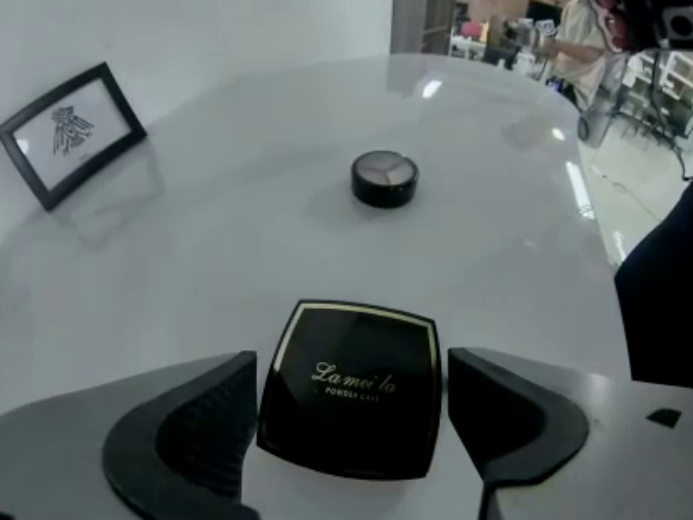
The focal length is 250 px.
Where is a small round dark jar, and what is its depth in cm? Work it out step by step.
Location: (385, 180)
Edge pixels: (351, 180), (416, 180)
Size in pixels = 416 - 351 = 65 px
True size: about 4.6 cm
Depth = focal length * true size / size in pixels = 250 * 4.6 / 65 = 17.7 cm
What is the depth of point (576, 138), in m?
0.278
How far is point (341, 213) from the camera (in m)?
0.177
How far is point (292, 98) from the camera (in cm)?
32.7
